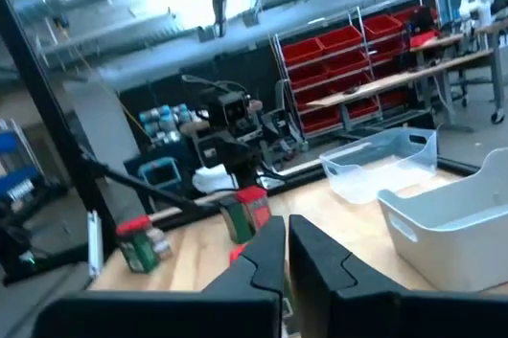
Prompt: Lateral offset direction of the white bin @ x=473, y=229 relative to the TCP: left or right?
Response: Right

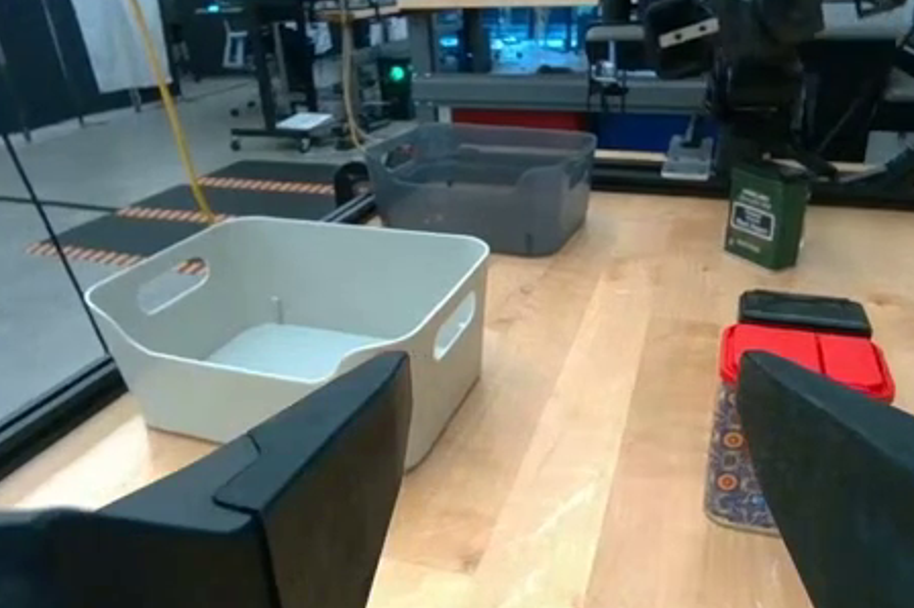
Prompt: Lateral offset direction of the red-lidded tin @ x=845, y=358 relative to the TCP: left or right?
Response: Right

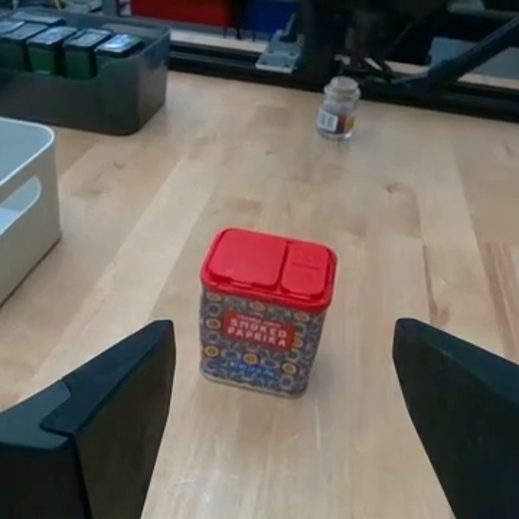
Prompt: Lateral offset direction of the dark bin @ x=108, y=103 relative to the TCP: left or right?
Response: Left

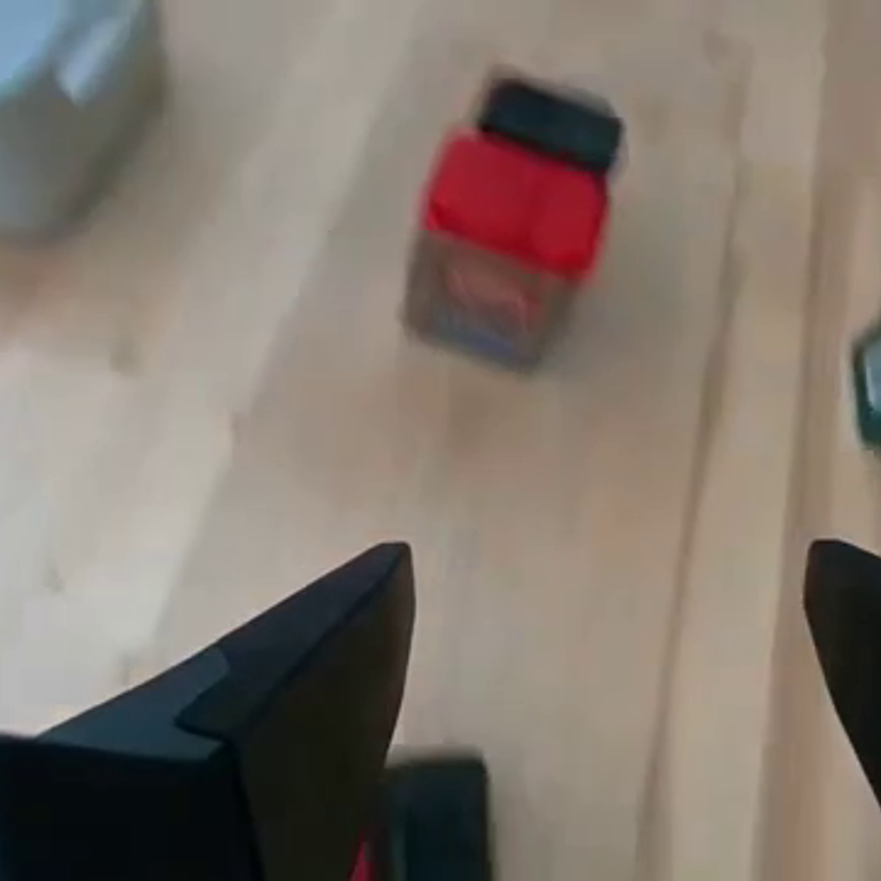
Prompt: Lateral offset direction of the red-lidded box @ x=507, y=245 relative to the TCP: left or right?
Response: Left

